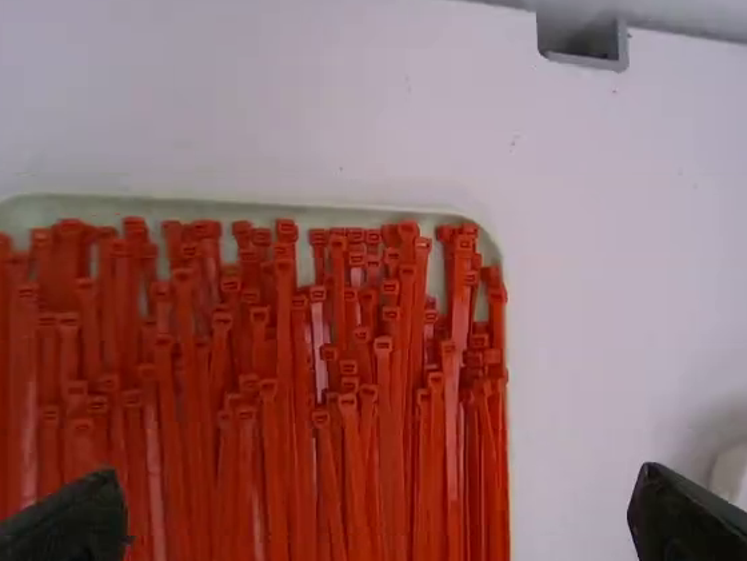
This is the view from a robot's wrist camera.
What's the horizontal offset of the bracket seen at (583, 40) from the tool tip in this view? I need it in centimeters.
Around 14.1 cm right.
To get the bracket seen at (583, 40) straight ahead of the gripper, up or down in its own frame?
Move the gripper up.
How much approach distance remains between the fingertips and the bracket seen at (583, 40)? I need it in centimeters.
32.8 cm forward.
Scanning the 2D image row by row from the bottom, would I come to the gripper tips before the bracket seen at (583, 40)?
Yes.
